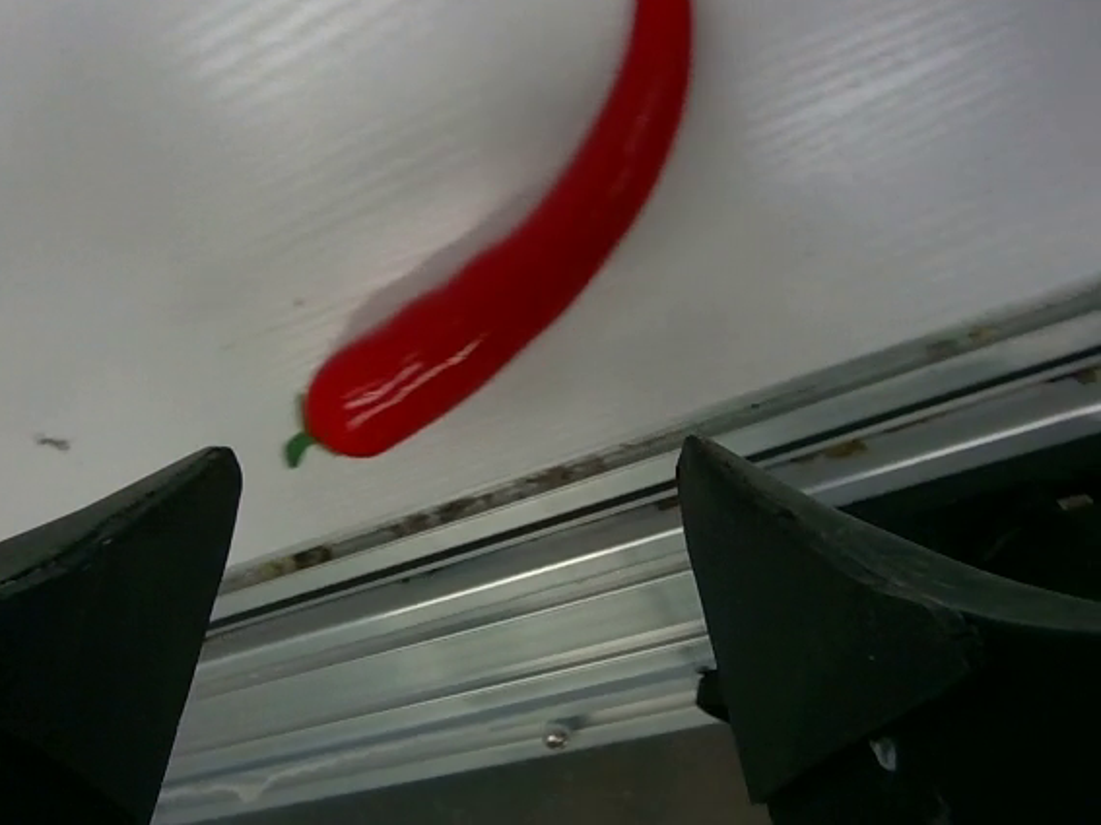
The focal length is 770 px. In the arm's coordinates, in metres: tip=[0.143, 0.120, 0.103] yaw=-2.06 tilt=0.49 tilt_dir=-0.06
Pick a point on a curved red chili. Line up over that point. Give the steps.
Curved red chili: at (404, 373)
Spot straight below the gripper: (510, 348)
Gap right in the image ≈ -0.028 m
Gap up in the image ≈ -0.008 m
Image right, in the arm's axes = (cos(yaw), sin(yaw)) = (cos(-2.06), sin(-2.06)) = (-0.470, -0.883)
Image up, in the arm's axes = (-sin(yaw), cos(yaw)) = (0.883, -0.470)
Move = gap right × image right + gap up × image up = -0.028 × (-0.470, -0.883) + (-0.008) × (0.883, -0.470) = (0.006, 0.028) m
Target = tip + move = (0.143, 0.120) + (0.006, 0.028) = (0.149, 0.148) m
Length of the move = √(0.006² + 0.028²) = 0.029 m
Lined up before moving (within 0.02 m)? 0.029 ≥ 0.02, so no
